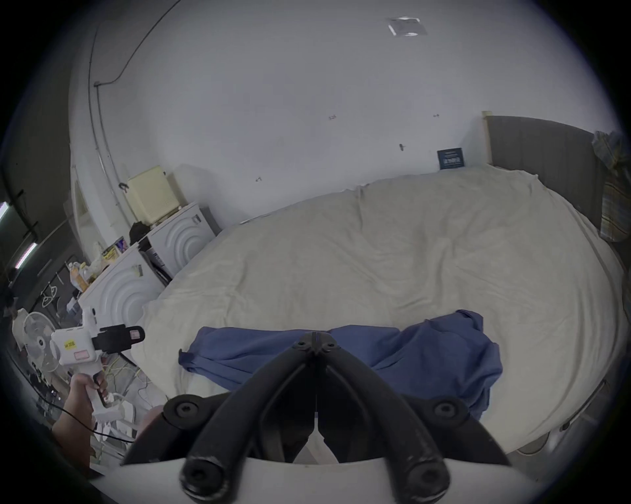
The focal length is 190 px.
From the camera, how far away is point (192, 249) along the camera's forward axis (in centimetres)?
125.5

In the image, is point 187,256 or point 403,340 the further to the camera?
point 187,256

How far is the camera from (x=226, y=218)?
1.53m

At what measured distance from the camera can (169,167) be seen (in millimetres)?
1340

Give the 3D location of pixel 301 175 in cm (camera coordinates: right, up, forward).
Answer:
(-9.2, 51.1, 117.1)

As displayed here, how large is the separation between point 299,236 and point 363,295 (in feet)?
1.37

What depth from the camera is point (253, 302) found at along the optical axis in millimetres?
492

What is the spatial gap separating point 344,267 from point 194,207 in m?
1.44

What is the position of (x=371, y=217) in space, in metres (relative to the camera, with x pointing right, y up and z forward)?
(0.200, 0.124, 0.642)

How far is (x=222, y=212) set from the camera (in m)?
1.50

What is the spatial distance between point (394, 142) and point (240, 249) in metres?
1.04

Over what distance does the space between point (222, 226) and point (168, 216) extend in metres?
0.52

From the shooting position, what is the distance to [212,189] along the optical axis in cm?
139.3

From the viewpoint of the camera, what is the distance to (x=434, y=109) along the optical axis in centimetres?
72.0

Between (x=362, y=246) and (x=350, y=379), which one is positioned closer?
(x=350, y=379)

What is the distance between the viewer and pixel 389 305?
333 millimetres

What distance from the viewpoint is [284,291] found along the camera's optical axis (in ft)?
1.59

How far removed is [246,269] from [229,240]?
505mm

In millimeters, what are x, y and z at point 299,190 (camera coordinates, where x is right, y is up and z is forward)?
(-109, 426, 1236)

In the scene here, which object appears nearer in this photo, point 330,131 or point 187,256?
point 330,131

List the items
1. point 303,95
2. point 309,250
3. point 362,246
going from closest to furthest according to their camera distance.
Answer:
point 362,246 → point 309,250 → point 303,95

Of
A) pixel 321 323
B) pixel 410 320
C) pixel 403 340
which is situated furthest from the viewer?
pixel 321 323

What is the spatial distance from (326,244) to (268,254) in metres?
0.24
